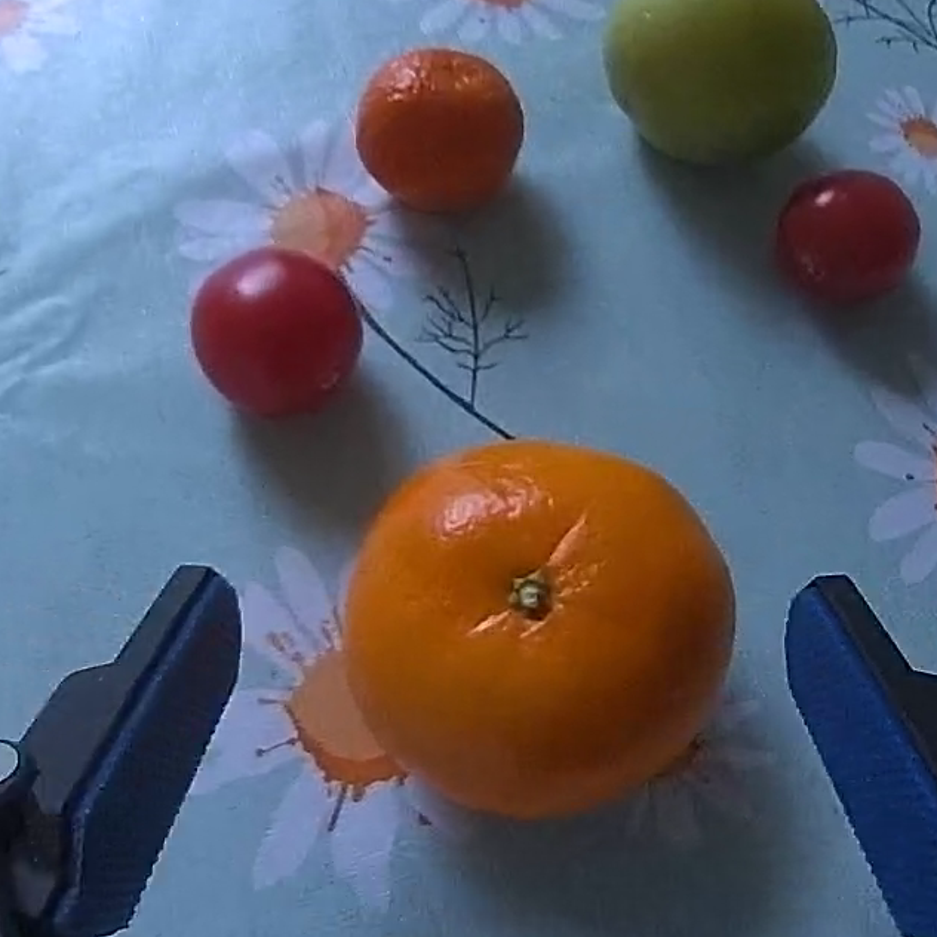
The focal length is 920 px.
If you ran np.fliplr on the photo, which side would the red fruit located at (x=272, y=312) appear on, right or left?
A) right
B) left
A) right
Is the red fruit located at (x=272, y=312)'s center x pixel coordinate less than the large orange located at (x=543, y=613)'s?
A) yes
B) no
A) yes
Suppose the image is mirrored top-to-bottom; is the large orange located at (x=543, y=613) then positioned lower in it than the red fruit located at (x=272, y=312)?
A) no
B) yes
A) no
